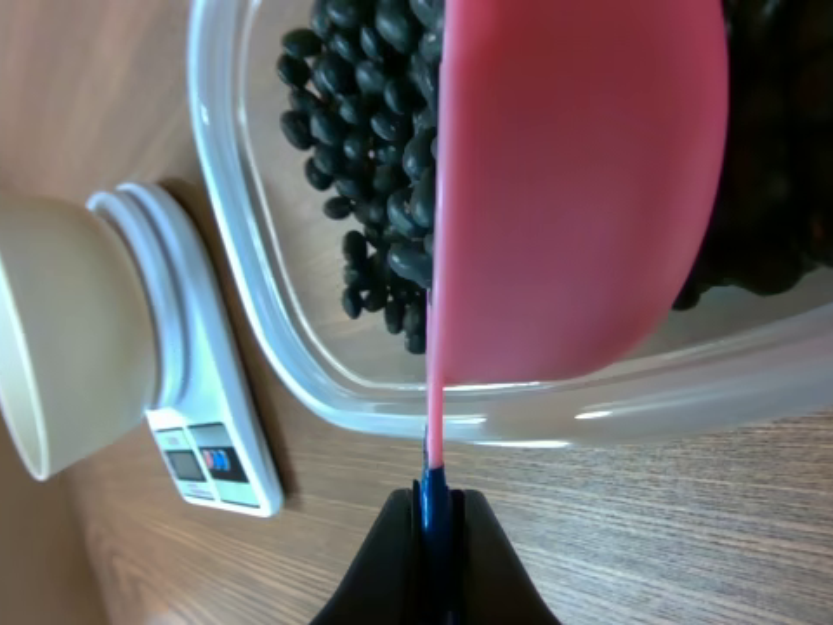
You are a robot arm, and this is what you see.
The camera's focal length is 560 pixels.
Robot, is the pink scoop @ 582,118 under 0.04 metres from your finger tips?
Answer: No
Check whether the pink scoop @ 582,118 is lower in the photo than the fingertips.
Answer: No
